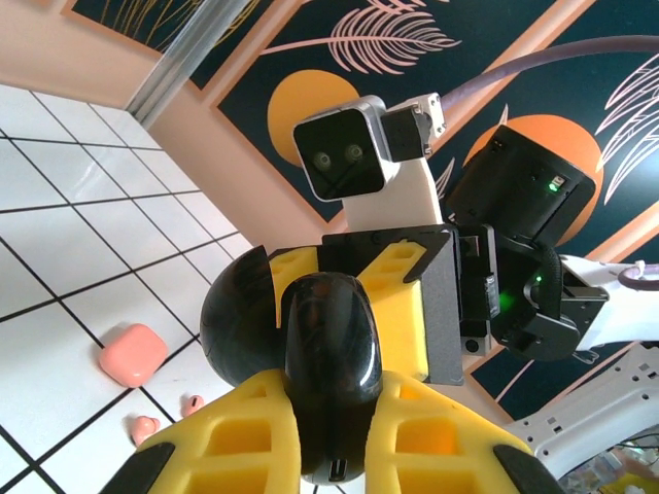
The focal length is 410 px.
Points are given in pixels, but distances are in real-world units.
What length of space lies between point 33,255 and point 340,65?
566 millimetres

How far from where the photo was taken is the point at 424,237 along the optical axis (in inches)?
6.62

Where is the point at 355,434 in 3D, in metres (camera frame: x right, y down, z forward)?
(0.005, 0.036, 0.078)

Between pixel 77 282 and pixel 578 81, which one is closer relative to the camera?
pixel 77 282

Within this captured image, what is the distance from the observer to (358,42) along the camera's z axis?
2.314ft

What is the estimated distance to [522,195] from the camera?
229 mm

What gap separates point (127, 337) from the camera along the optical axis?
13.72 inches

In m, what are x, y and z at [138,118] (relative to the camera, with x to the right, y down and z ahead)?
(-0.364, -0.251, 0.779)

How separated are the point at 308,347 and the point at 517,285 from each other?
9.16 inches

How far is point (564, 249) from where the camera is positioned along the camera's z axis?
0.706m

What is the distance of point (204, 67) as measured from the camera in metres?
0.765

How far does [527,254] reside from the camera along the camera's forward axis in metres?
0.257

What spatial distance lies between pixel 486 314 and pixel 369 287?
0.068 m

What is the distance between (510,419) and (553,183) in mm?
691

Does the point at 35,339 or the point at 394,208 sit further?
the point at 35,339

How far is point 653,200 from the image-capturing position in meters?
0.666

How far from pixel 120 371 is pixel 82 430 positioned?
0.167ft

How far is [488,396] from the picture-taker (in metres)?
0.770

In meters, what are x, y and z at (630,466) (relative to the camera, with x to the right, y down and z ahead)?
(0.460, 0.330, 0.613)

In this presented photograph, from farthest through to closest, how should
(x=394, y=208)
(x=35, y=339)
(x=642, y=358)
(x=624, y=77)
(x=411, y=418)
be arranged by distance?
1. (x=624, y=77)
2. (x=642, y=358)
3. (x=35, y=339)
4. (x=394, y=208)
5. (x=411, y=418)

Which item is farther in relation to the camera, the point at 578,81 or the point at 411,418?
the point at 578,81

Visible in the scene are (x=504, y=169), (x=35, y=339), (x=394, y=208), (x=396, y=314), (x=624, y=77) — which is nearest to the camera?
(x=396, y=314)

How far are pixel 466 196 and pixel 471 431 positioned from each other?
199 millimetres
